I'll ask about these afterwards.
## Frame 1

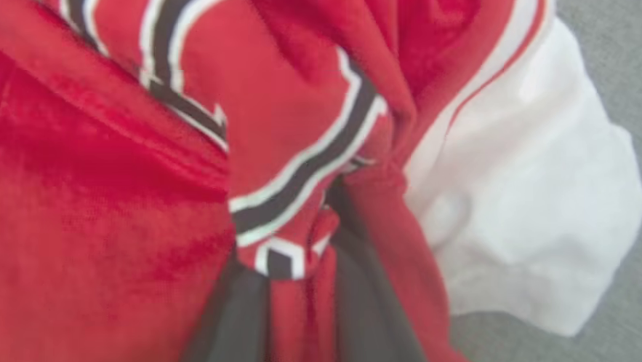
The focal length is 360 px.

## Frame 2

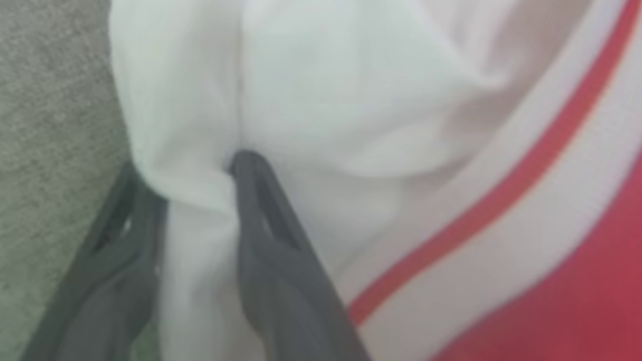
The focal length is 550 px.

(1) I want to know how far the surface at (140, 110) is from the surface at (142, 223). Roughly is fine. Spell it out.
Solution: Two centimetres.
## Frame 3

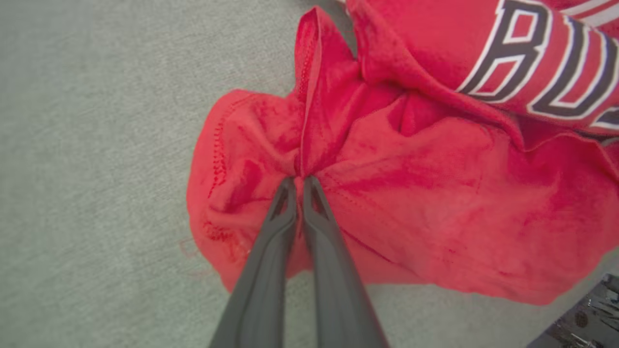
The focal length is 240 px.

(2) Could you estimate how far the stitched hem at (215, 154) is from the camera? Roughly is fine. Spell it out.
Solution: Twelve centimetres.
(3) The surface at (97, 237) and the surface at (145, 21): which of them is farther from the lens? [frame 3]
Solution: The surface at (145, 21).
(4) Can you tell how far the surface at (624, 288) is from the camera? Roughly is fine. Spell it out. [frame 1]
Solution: Eleven centimetres.
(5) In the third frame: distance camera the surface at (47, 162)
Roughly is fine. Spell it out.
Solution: Fourteen centimetres.
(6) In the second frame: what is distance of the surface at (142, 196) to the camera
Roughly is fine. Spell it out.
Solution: Eight centimetres.
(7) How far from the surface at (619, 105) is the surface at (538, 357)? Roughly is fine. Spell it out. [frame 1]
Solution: Eight centimetres.
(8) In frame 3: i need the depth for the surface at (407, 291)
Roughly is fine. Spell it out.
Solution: Fourteen centimetres.
